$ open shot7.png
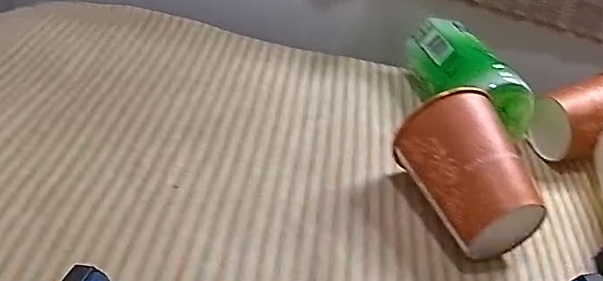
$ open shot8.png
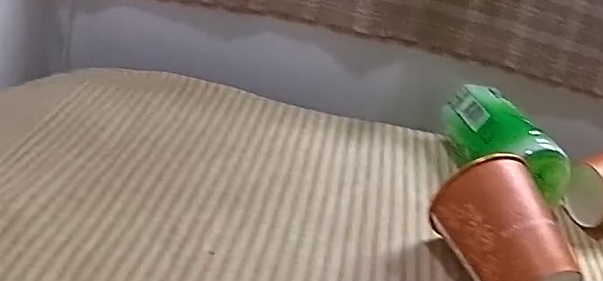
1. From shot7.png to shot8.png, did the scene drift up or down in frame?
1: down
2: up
1
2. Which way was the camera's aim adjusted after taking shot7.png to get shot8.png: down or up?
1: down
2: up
2
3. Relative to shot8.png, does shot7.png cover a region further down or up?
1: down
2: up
1
